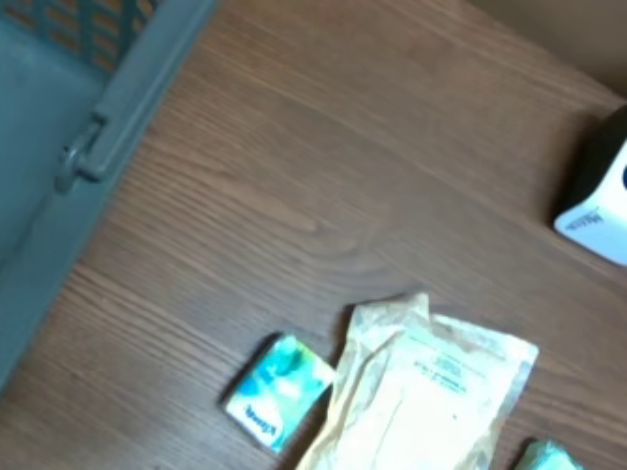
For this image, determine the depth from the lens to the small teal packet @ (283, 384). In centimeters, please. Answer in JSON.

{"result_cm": 43.9}

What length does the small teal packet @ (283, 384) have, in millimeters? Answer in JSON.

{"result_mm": 74}

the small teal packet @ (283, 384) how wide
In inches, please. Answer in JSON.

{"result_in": 2.0}

